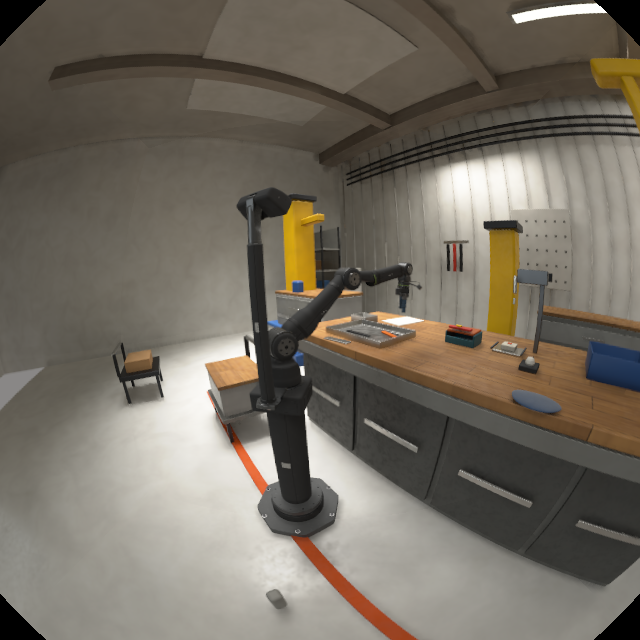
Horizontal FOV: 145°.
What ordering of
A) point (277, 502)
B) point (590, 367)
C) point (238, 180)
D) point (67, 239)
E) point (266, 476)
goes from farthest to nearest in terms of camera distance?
point (238, 180)
point (67, 239)
point (266, 476)
point (277, 502)
point (590, 367)

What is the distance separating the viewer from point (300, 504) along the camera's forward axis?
1.10 metres

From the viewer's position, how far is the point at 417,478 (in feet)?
3.76

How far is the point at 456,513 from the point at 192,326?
17.149 feet

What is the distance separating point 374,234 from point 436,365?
506.8 centimetres

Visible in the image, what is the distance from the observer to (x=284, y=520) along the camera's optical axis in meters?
1.06

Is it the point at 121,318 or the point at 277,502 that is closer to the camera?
the point at 277,502

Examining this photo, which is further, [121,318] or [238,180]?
[238,180]

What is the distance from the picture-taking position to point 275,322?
4.07 m

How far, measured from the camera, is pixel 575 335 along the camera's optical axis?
5.777ft

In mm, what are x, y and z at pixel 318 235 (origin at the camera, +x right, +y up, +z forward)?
(-32, 1796, 5191)

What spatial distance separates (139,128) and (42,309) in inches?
158.82

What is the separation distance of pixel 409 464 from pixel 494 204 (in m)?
4.15

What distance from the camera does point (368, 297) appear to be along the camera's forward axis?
614.5 cm

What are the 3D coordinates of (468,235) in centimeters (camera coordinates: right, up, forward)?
(260.6, 148.3, 375.8)

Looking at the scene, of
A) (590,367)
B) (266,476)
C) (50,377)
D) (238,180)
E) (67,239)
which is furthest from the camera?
(238,180)

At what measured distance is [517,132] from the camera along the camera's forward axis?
7.681ft

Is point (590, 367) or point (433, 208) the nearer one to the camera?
point (590, 367)

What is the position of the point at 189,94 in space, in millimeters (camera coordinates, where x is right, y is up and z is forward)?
(-2145, 3706, 2590)

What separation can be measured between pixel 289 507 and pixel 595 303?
14.417 feet

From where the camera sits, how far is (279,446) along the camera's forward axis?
40.11 inches

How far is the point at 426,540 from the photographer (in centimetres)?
87.7

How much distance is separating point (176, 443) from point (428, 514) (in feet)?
6.36
